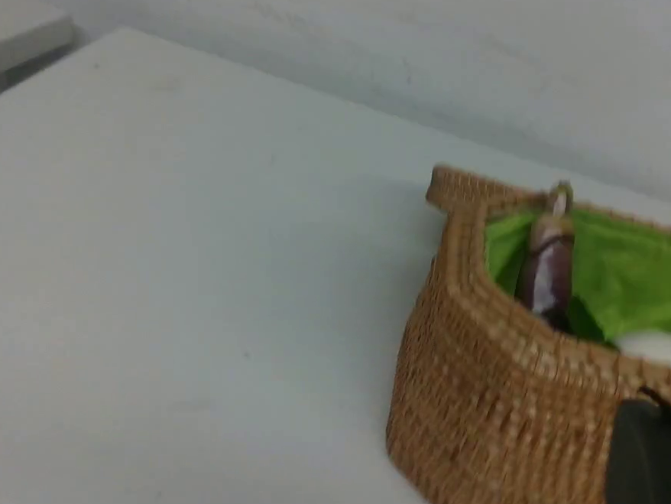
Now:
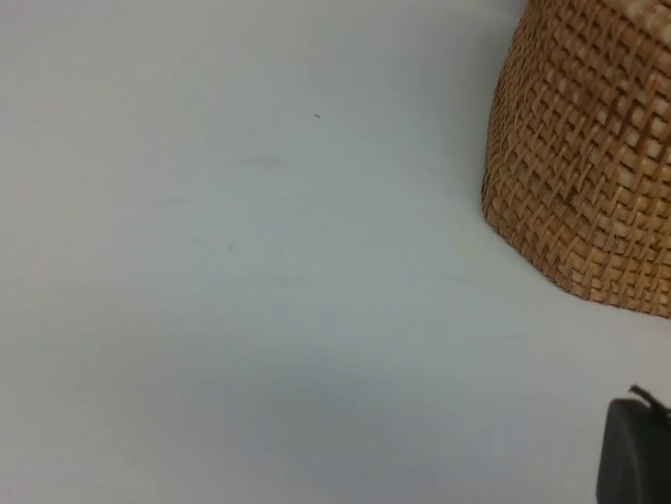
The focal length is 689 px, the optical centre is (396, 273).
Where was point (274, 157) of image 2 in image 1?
[208, 394]
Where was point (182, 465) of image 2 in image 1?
out of view
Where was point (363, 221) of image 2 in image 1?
[282, 460]
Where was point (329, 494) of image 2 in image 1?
out of view
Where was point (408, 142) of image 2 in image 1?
[328, 374]
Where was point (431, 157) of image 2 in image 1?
[347, 389]
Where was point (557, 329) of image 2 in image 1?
out of view
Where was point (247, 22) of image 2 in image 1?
[195, 250]
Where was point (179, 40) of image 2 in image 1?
[133, 271]
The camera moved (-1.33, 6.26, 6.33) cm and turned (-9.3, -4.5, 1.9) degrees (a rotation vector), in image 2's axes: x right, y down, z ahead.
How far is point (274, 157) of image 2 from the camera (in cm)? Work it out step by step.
Match in image 1: (208, 394)
Lens distortion: small
With the camera's turn undone = (208, 394) rotated by (9.3, 4.5, -1.9) degrees = (270, 285)
Disparity in y = 285 − 157 = 128 px
Pixels from centre = 285 − 273 = 12 px
Depth = (focal length × move down − pixels from centre × move ahead) ÷ disparity = (689 × 6.26 − 12 × 6.33) ÷ 128 = (4313.14 − 75.96) ÷ 128 = 4237.18 ÷ 128 = 33.1 cm
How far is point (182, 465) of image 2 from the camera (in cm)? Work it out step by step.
Match in image 1: out of view, so can't triangulate
Depth ≈ 21.3 cm
